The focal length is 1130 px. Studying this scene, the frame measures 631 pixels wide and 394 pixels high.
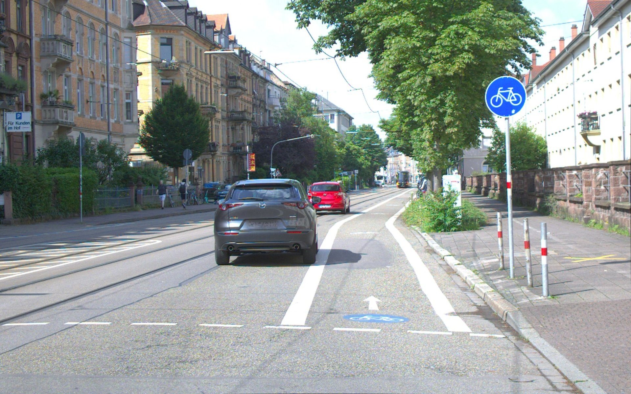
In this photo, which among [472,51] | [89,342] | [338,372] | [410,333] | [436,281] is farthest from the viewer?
[472,51]

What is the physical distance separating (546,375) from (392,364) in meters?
1.26

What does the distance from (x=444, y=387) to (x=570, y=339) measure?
2.81 m

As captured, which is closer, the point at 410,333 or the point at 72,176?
the point at 410,333

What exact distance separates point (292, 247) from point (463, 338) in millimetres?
8282

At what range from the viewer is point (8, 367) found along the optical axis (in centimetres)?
893

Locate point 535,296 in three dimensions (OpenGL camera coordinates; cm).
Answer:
(270, -125, -1372)

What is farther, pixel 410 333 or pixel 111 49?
pixel 111 49

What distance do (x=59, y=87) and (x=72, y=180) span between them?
18.1m

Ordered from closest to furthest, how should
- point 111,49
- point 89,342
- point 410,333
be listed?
point 89,342 → point 410,333 → point 111,49

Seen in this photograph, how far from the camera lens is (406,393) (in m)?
8.09

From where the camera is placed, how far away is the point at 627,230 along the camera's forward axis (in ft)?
81.3

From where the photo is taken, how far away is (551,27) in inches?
1838

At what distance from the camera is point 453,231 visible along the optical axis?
29.5 m

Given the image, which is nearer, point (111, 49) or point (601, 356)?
point (601, 356)

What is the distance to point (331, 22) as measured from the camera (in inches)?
1908

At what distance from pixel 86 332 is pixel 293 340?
2.11 meters

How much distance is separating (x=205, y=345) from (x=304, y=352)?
0.93 meters

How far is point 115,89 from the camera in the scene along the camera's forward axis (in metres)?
77.0

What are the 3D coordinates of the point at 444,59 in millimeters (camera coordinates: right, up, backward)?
(4310, 4348, -36926)

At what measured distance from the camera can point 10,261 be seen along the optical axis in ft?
73.7

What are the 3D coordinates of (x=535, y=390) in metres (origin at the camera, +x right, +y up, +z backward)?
(1.64, -1.45, -8.34)

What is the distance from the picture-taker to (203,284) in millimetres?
16410
